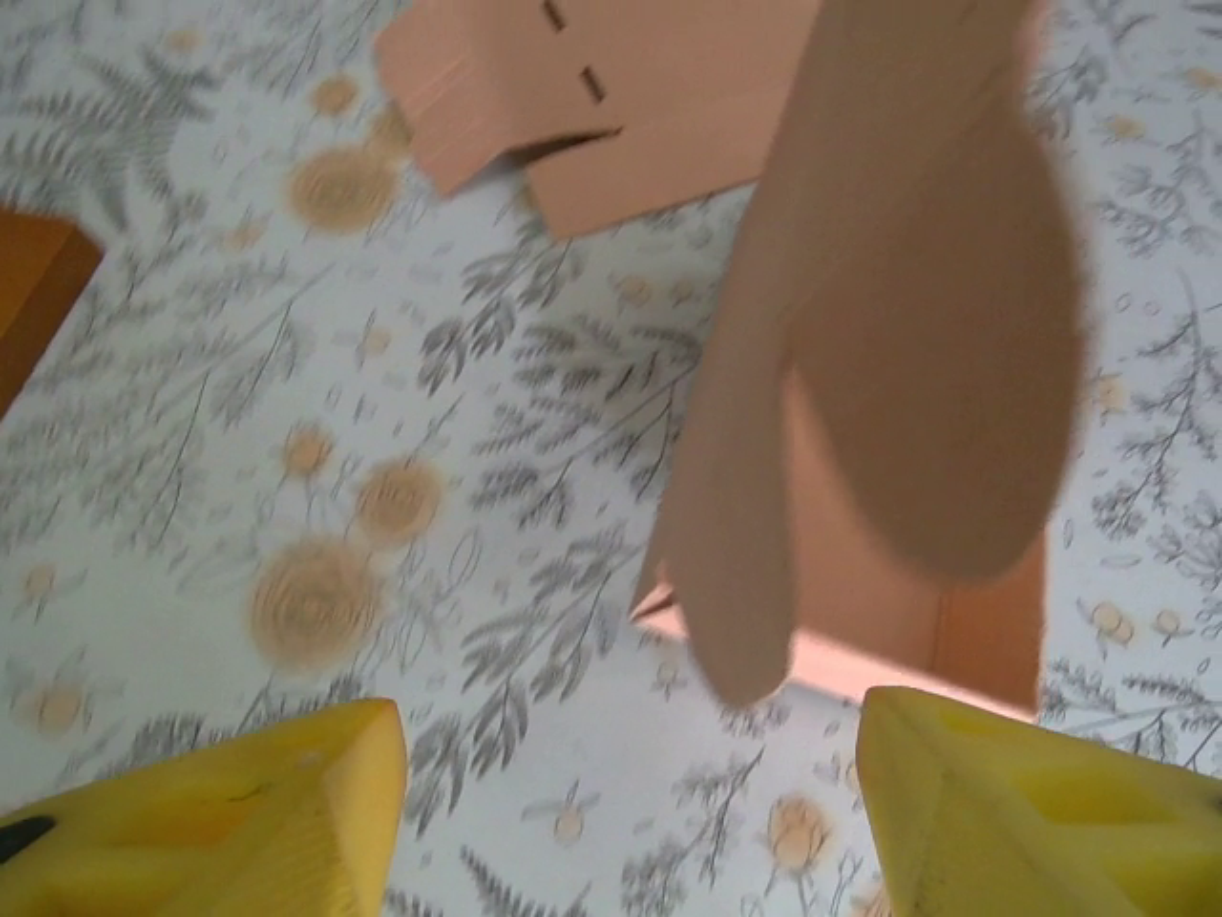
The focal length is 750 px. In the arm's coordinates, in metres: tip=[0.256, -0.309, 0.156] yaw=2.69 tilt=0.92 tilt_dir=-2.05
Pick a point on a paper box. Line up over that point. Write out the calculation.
Paper box: pixel (48, 258)
Spot straight below the gripper: (612, 792)
Gap right in the picture ≈ -0.203 m
Gap up in the picture ≈ 0.175 m
Picture right, in the arm's axes = (cos(yaw), sin(yaw)) = (cos(2.69), sin(2.69)) = (-0.900, 0.436)
Picture up, in the arm's axes = (-sin(yaw), cos(yaw)) = (-0.436, -0.900)
Move = gap right × picture right + gap up × picture up = -0.203 × (-0.900, 0.436) + 0.175 × (-0.436, -0.900) = (0.106, -0.246) m
New position = tip + move = (0.256, -0.309) + (0.106, -0.246) = (0.362, -0.555) m
Length of the move = √(0.106² + (-0.246)²) = 0.268 m
Lined up before the move (within 0.02 m)? 0.268 ≥ 0.02, so no
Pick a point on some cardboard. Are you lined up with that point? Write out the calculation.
Cardboard: pixel (642, 106)
Spot straight below the gripper: (612, 792)
Gap right in the picture ≈ 0.014 m
Gap up in the picture ≈ 0.262 m
Picture right, in the arm's axes = (cos(yaw), sin(yaw)) = (cos(2.69), sin(2.69)) = (-0.900, 0.436)
Picture up, in the arm's axes = (-sin(yaw), cos(yaw)) = (-0.436, -0.900)
Move = gap right × picture right + gap up × picture up = 0.014 × (-0.900, 0.436) + 0.262 × (-0.436, -0.900) = (-0.127, -0.230) m
New position = tip + move = (0.256, -0.309) + (-0.127, -0.230) = (0.129, -0.539) m
Length of the move = √((-0.127)² + (-0.230)²) = 0.263 m
Lined up (within 0.02 m)? 0.263 ≥ 0.02, so no
